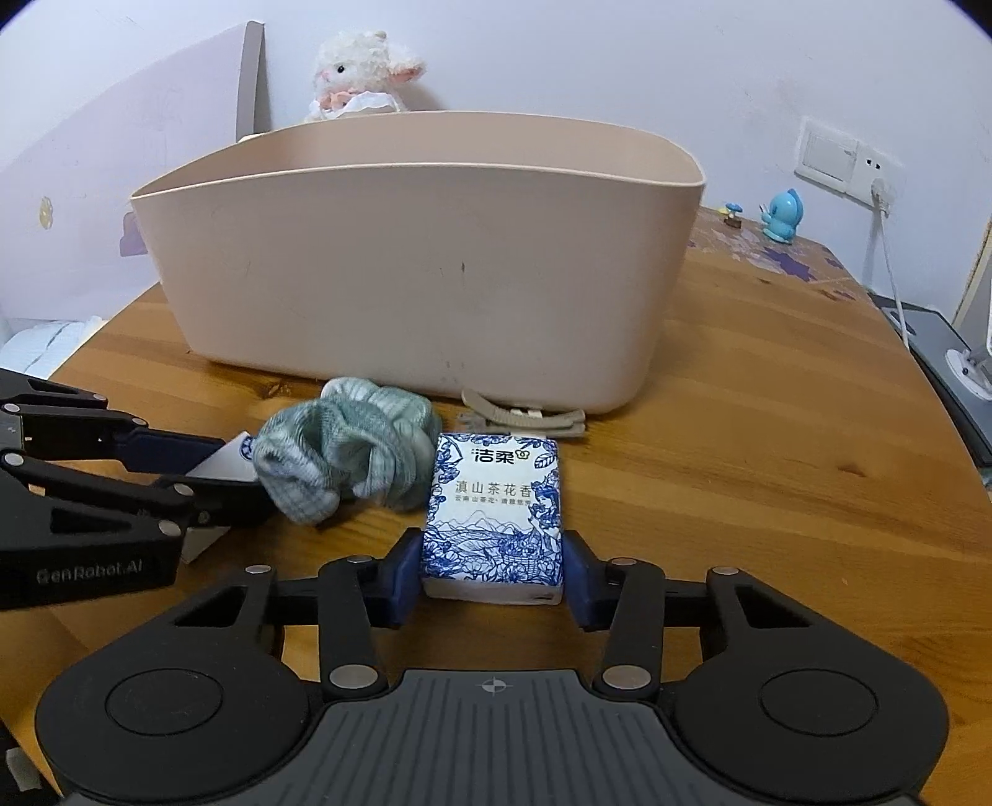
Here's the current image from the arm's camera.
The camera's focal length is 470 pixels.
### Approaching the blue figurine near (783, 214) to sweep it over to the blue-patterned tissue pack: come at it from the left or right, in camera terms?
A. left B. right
B

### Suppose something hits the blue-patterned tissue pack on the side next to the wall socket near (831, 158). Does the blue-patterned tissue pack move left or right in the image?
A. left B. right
A

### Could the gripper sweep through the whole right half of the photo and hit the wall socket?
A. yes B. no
A

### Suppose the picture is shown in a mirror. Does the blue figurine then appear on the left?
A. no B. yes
B

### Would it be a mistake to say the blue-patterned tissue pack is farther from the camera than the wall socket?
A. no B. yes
B

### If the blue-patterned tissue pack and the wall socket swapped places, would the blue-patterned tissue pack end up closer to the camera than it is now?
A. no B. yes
A

